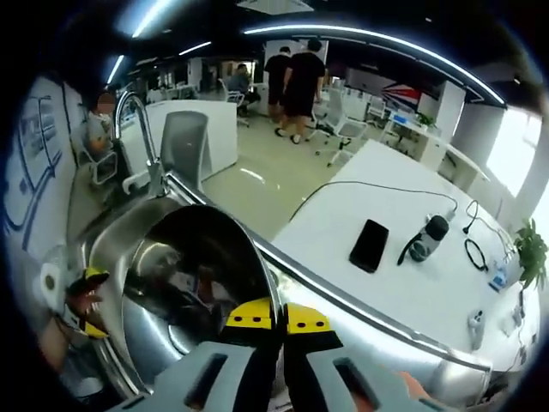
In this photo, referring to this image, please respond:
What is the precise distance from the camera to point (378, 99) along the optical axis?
3520 mm

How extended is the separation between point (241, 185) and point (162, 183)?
1427 millimetres

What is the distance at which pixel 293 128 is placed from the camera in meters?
2.664

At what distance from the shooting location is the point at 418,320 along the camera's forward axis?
0.878 feet

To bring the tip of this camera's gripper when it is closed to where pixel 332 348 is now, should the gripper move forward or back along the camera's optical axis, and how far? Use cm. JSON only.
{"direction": "back", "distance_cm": 7.3}

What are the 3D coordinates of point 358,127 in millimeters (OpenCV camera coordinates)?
(893, -991, 1845)

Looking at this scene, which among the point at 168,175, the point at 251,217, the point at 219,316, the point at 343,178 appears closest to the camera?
the point at 219,316

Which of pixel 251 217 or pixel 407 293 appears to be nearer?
pixel 407 293

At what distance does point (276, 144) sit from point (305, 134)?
1.939 ft

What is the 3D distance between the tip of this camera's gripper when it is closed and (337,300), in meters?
0.192

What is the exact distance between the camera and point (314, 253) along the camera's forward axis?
39.8 cm

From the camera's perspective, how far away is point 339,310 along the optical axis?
0.265m

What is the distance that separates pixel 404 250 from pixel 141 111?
0.746 m

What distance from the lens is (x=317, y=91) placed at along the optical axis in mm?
2174

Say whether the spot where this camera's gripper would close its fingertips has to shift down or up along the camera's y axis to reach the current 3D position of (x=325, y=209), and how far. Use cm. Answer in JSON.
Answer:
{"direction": "up", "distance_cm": 6.3}

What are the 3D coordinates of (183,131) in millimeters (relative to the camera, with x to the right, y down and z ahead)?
(-500, -402, 752)

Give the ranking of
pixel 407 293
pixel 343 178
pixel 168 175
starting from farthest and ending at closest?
pixel 343 178
pixel 168 175
pixel 407 293

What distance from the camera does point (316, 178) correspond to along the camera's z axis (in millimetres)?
2029

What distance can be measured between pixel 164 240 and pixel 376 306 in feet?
1.291

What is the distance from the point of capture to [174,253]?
0.586ft

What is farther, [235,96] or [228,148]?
[235,96]

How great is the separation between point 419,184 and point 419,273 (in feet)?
1.874

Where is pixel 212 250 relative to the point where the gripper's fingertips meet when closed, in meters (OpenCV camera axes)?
(-0.080, -0.017, 0.039)

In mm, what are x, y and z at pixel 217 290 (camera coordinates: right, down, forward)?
(-66, 81, 165)

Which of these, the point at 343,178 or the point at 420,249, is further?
the point at 343,178

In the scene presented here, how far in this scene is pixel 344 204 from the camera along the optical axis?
21.02 inches

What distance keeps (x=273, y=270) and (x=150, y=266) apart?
0.209 m
